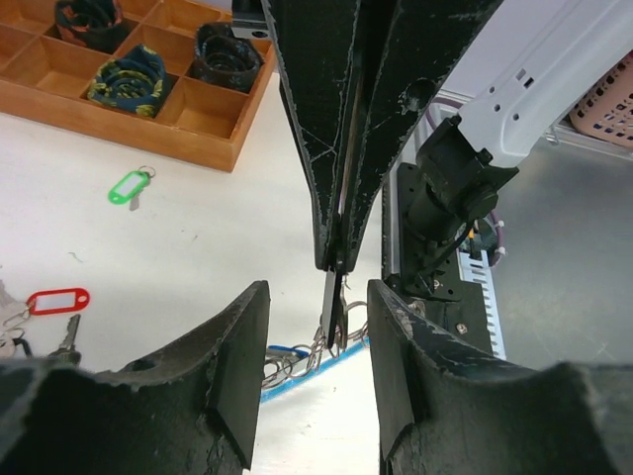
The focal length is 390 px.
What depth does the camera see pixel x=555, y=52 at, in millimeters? That's 288 millimeters.
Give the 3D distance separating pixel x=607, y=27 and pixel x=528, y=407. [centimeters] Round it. It's about 33 centimeters.
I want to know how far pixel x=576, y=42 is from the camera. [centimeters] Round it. It's about 28 centimeters away.
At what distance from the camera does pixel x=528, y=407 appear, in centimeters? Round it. 4 centimeters or so.
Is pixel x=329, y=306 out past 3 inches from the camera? yes
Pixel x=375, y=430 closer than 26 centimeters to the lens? no
